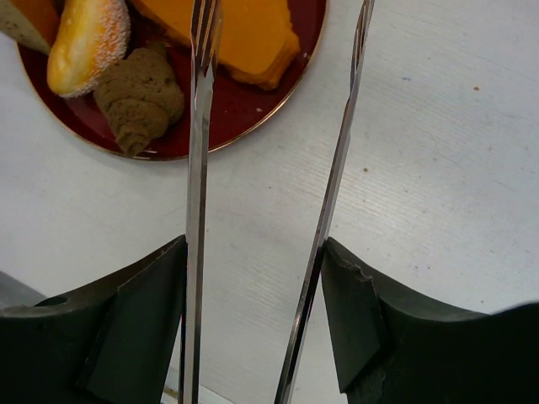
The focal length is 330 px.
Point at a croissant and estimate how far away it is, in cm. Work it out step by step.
Location: (139, 98)
Edge pixels: (122, 60), (161, 135)
Size in pixels = √((161 − 122)² + (135 − 60)²) = 85 px
True size ≈ 7.4 cm
Distance from the camera = focal length × true size / size in pixels = 330 × 7.4 / 85 = 28.7 cm
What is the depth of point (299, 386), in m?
0.30
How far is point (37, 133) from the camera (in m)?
0.34
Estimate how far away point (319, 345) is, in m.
0.30
